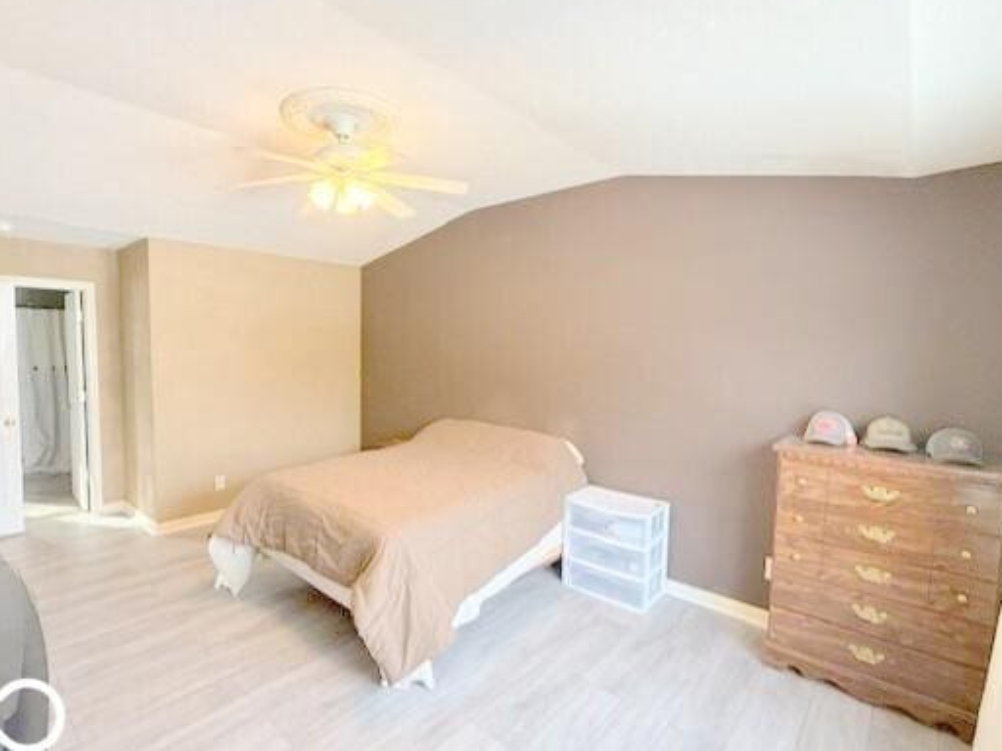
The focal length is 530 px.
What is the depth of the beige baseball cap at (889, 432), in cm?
229.5
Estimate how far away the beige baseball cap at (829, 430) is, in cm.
243.2
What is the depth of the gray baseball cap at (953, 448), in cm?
214.1
